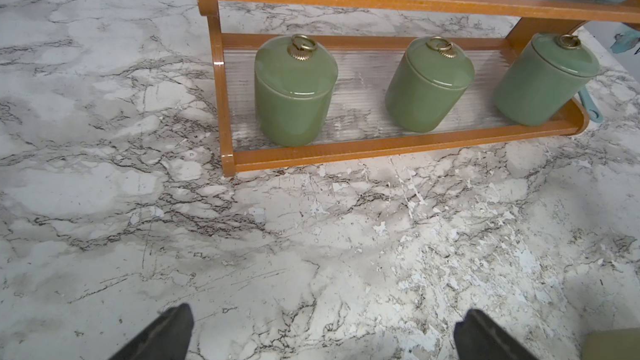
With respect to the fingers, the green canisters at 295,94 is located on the left.
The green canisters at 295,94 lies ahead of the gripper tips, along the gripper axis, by 169 mm.
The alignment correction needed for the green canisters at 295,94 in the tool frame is 21 mm to the left and 27 mm up.
